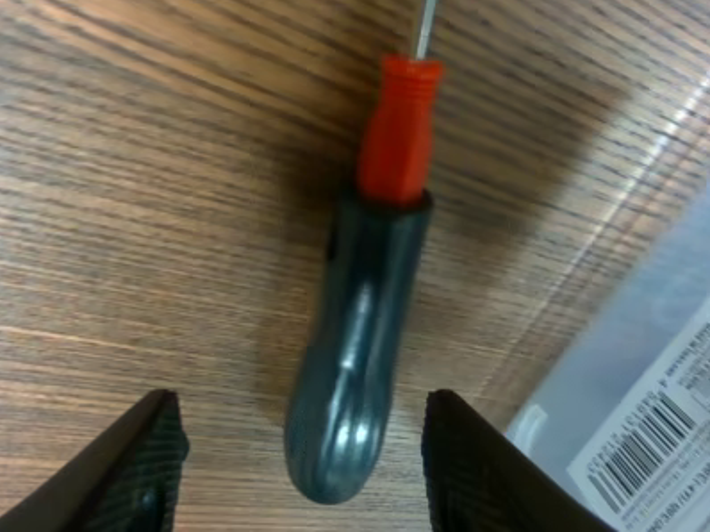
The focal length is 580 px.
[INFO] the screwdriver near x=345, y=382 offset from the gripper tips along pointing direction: 1.7 cm.
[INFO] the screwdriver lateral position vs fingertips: 0.8 cm to the right.
